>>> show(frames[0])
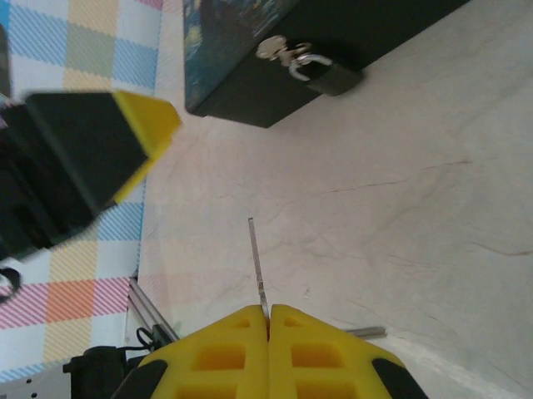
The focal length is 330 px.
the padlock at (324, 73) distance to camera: 22.4 cm
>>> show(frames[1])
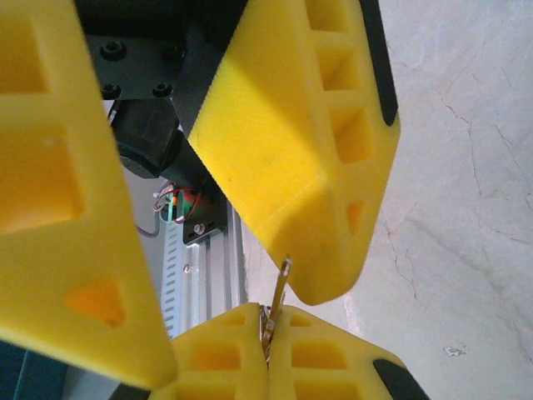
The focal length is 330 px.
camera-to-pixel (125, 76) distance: 9.3 cm
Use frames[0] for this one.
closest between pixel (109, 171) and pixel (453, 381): pixel (109, 171)
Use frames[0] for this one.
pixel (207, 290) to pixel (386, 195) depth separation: 21.2 cm
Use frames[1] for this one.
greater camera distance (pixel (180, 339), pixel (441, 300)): pixel (441, 300)
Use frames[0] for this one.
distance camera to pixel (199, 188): 46.7 cm
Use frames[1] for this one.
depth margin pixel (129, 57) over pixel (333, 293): 2.7 cm
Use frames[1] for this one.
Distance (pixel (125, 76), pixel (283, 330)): 8.1 cm
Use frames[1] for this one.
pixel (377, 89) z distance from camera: 6.7 cm
